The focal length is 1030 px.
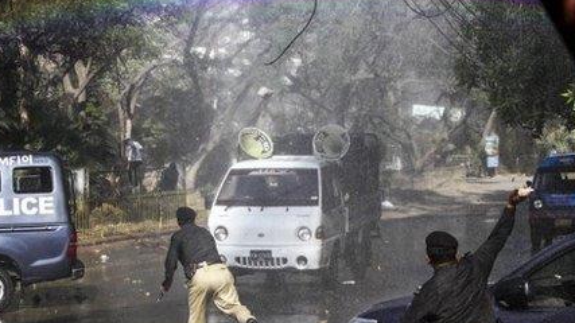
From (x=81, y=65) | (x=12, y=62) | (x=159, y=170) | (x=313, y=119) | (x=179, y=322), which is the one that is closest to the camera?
(x=179, y=322)

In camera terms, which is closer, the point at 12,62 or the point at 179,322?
the point at 179,322

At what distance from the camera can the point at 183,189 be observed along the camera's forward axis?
35391 millimetres

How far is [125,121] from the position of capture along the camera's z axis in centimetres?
3424

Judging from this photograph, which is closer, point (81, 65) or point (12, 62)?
point (12, 62)

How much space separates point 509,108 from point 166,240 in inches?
371

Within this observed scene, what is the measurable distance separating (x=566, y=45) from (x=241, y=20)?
1634 inches

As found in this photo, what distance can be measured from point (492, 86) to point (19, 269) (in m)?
10.7

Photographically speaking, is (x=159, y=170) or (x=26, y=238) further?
(x=159, y=170)

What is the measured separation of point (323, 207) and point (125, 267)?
5894 millimetres

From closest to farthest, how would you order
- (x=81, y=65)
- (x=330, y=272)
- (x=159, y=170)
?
(x=330, y=272), (x=81, y=65), (x=159, y=170)

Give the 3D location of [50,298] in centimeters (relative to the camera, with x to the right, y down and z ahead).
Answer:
(-390, 225, 1695)

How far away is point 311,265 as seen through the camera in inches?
635

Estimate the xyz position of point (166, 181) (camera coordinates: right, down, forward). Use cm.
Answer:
(-411, 66, 3498)

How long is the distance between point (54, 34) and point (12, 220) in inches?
281

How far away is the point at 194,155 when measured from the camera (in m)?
38.2

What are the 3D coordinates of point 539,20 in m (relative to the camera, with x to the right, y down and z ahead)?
(5.04, -2.82, 20.76)

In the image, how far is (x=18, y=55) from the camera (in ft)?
74.0

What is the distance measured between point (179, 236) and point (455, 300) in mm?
5278

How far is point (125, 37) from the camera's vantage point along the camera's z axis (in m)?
23.1

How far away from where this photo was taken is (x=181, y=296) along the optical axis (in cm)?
1670

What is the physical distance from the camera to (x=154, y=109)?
4046 cm

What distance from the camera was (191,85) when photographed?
43.4 meters
